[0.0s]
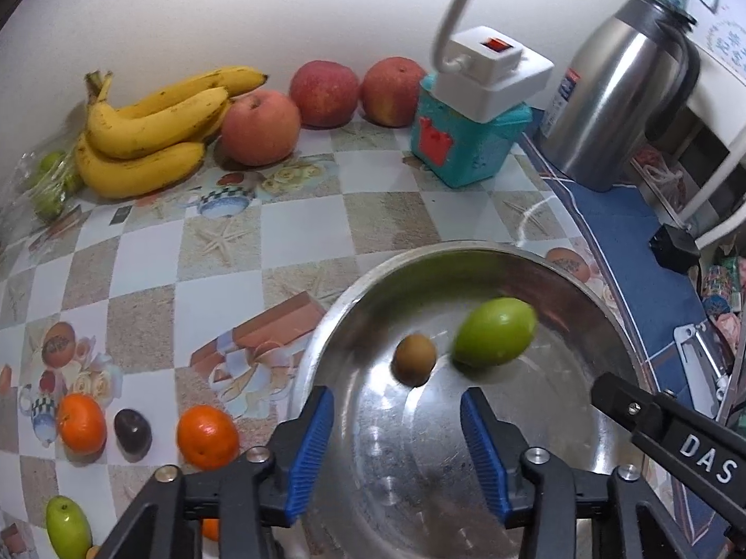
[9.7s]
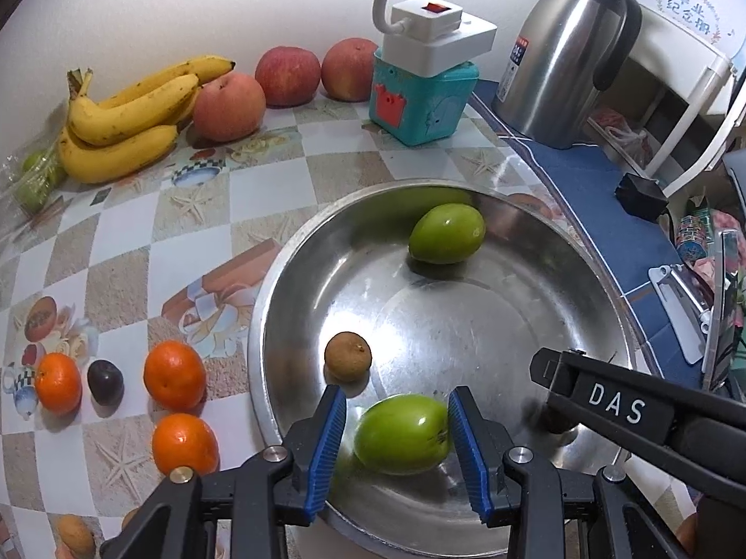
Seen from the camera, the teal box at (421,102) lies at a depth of 22.9 cm.
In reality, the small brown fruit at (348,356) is 2.4 cm wide.
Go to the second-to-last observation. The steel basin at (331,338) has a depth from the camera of 16.2 cm.
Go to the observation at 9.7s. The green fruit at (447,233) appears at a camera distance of 19.2 cm.
